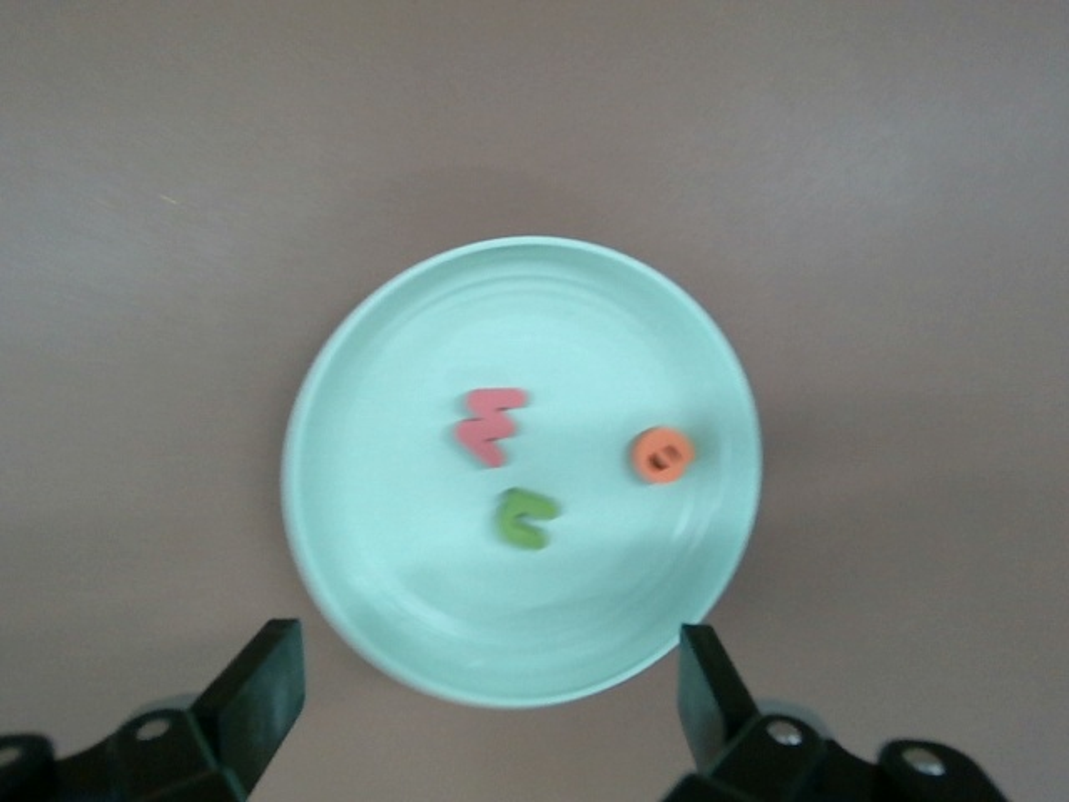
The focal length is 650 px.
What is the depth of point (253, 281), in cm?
26.9
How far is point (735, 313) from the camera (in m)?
0.303
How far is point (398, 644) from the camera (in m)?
0.275
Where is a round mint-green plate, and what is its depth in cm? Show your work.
Position in the image: (383, 568)
Edges: (283, 472), (760, 472)
Apparent span = 760 − 283 = 477 px
Actual span ≈ 20.1 cm
Distance from the camera = focal length × actual span / apparent span = 650 × 20.1 / 477 = 27.4 cm
